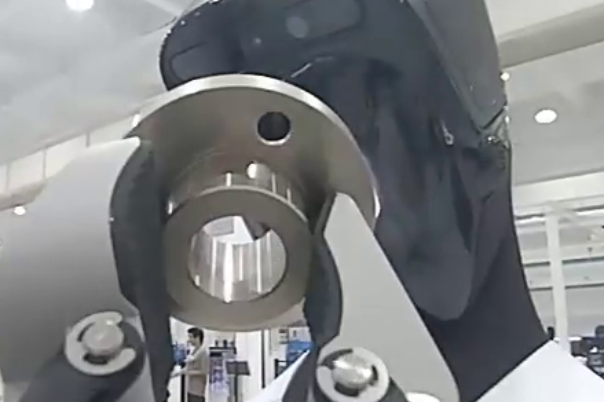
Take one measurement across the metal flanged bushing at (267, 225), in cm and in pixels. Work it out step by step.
Actual size ~ 5.1 cm
Edges: (234, 74), (288, 319)
Size in pixels = sqrt((288 - 234)**2 + (319 - 74)**2) = 251 px
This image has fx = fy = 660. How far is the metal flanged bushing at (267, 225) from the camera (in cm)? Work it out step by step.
Depth = focal length * actual size / size in pixels = 660 * 5.1 / 251 = 13.4 cm
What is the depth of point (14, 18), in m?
6.40
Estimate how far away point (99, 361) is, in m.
0.09
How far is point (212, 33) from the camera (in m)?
0.33
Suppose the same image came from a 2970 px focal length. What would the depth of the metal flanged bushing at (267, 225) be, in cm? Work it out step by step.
Depth = focal length * actual size / size in pixels = 2970 * 5.1 / 251 = 60.3 cm
